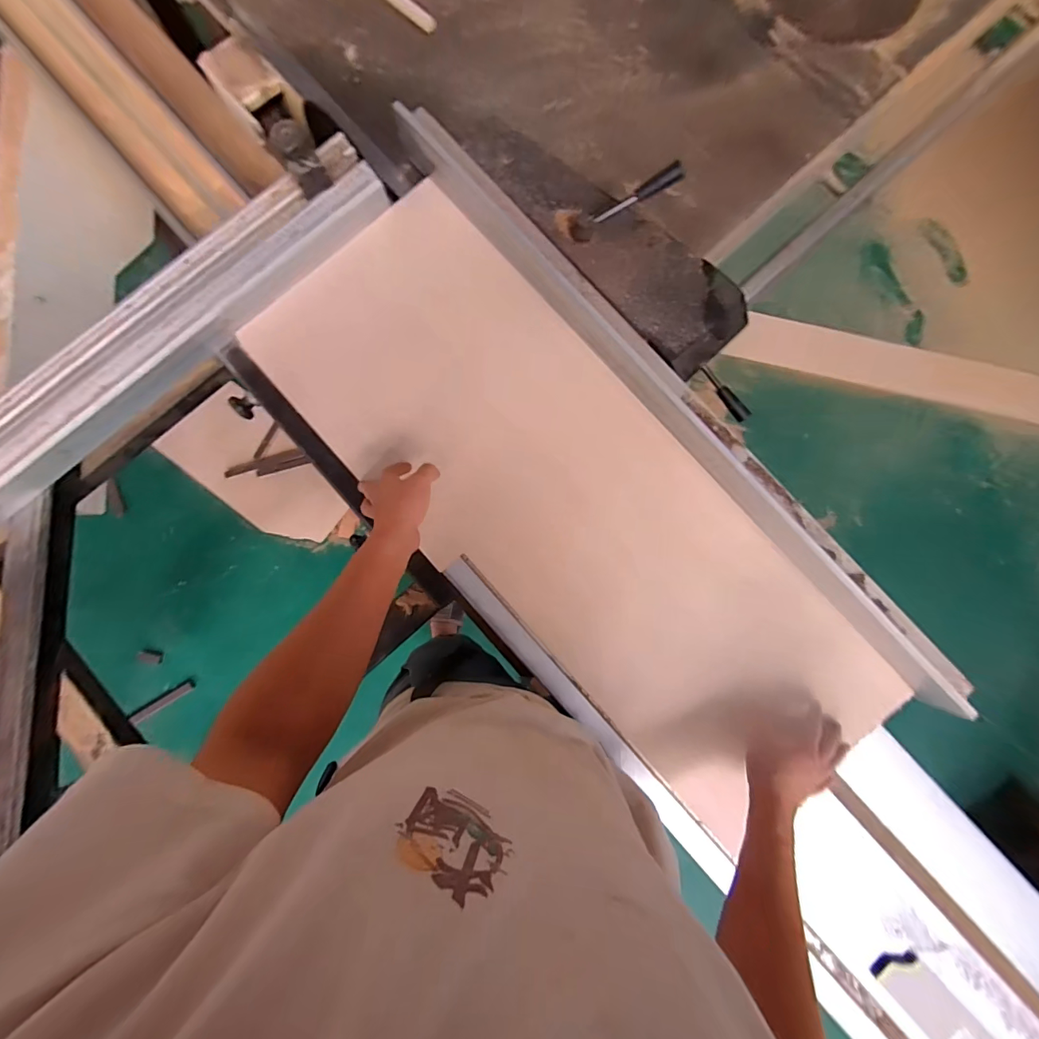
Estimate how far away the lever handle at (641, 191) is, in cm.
61.7
